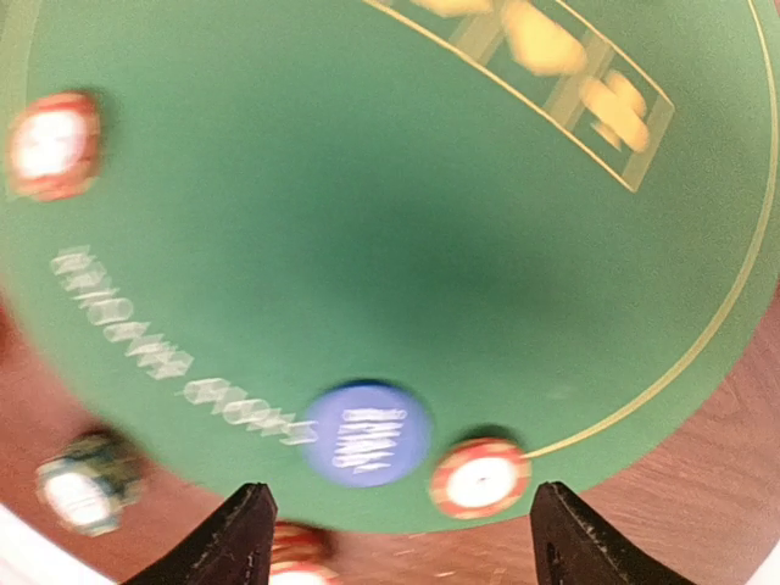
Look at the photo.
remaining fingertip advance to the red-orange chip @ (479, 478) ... 5.5 cm
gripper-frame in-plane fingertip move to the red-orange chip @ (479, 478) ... right: 3.4 cm / down: 5.3 cm
